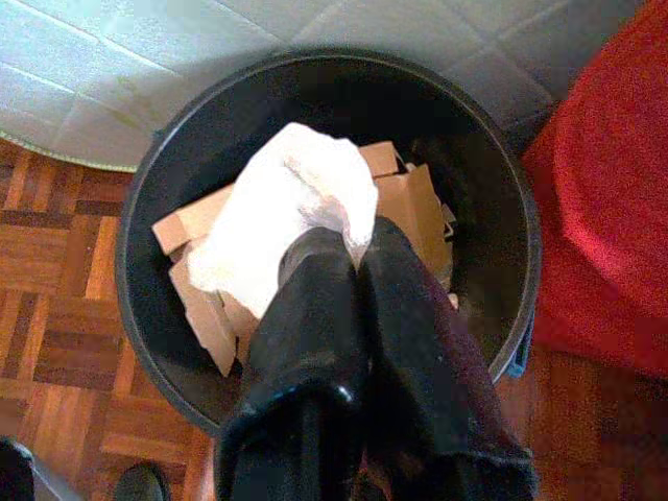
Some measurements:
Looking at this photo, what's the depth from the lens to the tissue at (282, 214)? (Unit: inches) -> ~4.2 inches
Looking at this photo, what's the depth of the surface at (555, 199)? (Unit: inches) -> ~11.4 inches
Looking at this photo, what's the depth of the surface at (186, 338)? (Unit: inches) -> ~13.3 inches
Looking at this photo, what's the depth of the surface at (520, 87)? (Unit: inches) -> ~13.7 inches
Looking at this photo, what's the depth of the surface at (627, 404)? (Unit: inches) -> ~20.7 inches
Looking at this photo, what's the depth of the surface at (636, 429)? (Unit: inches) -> ~20.5 inches
